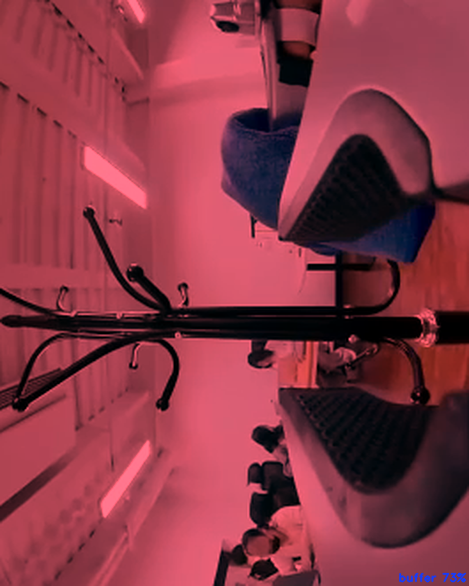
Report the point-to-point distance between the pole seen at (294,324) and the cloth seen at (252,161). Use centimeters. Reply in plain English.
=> The estimated distance from the cloth seen at (252,161) to the pole seen at (294,324) is 24 cm.
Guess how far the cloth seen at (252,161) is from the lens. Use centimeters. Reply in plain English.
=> Relative to the camera, the cloth seen at (252,161) sits at a depth of 17 cm.
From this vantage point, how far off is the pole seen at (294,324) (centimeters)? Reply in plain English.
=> The range from the camera to the pole seen at (294,324) is 36 cm.
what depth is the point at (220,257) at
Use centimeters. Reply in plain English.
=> In this image, the depth of the point at (220,257) is roughly 359 cm.
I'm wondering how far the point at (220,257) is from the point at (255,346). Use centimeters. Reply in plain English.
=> The point at (220,257) lies at a distance from the point at (255,346) of about 124 cm.
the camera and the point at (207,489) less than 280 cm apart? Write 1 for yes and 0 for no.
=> 0
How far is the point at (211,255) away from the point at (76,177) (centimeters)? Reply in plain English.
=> Going straight from the point at (211,255) to the point at (76,177) covers 193 cm.
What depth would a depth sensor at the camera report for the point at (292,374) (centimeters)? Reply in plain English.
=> From where the picture was taken, the point at (292,374) is about 254 cm away.
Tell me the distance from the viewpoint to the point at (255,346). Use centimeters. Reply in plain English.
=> The depth of the point at (255,346) is 346 cm.
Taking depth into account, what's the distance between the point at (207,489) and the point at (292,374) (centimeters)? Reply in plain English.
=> The point at (292,374) lies at a distance from the point at (207,489) of about 273 cm.
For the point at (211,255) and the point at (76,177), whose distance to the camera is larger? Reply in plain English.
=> Of the point at (211,255) and the point at (76,177), the one with the larger depth is the point at (211,255).
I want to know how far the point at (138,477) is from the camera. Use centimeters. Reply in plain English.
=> The camera is separated from the point at (138,477) by 310 cm.
